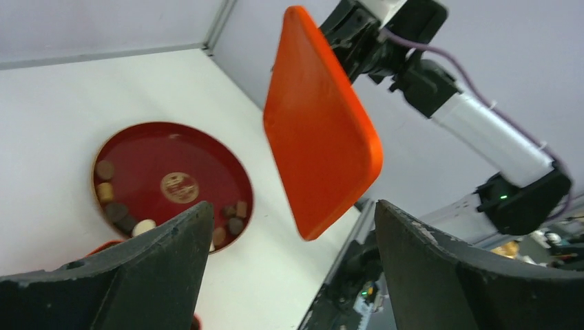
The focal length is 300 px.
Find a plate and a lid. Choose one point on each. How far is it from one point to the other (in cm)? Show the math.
Plate: pixel (172, 148), depth ≈ 62.6 cm
Lid: pixel (320, 124), depth ≈ 25.7 cm
Difference in the image plane ≈ 28.2 cm
Depth difference = 62.6 - 25.7 = 36.9 cm
Distance = √(difference in the image plane² + depth difference²) = √(28.2² + 36.9²) = 46.4 cm
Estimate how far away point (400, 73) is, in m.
0.429
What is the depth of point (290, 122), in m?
0.322
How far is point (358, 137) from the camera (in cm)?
21.1
